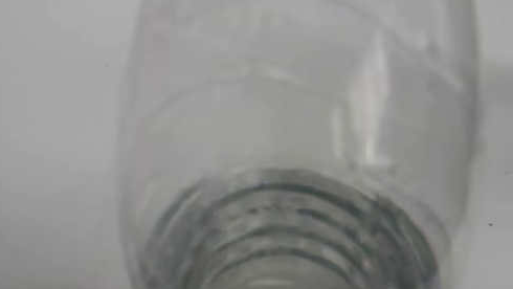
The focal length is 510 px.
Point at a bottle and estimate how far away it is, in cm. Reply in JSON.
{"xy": [297, 125], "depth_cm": 31.2}
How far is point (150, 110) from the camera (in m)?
0.312
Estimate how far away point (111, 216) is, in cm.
23.7
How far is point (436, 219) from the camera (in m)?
0.244
